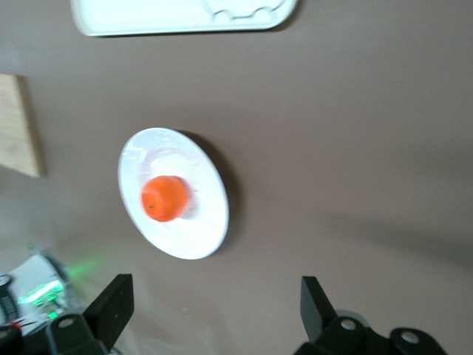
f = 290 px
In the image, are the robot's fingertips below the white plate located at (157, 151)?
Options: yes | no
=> yes
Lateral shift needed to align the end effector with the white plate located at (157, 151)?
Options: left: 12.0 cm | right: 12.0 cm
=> left: 12.0 cm
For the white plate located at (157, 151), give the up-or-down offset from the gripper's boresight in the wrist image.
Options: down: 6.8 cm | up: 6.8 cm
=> up: 6.8 cm
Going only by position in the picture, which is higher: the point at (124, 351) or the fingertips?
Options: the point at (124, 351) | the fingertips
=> the fingertips
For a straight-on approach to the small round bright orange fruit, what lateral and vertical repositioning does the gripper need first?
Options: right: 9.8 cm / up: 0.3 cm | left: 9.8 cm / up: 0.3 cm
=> left: 9.8 cm / up: 0.3 cm
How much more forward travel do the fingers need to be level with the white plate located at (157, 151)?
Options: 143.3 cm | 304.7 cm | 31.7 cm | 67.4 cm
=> 31.7 cm
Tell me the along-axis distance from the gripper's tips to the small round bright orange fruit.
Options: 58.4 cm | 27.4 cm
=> 27.4 cm
